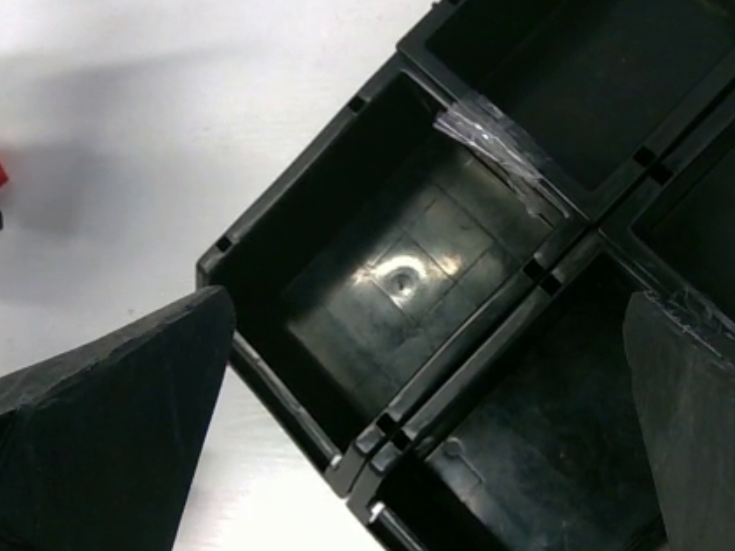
Along the gripper's forward direction, how far do the fingertips have left to the black plastic divided tray seen at x=305, y=165?
a: 13.8 cm
b: 7.2 cm
Answer:
a
Relative to my fingertips, how far to the side is the black plastic divided tray seen at x=305, y=165?
a: 6.1 cm left
b: 6.1 cm right
Answer:
a
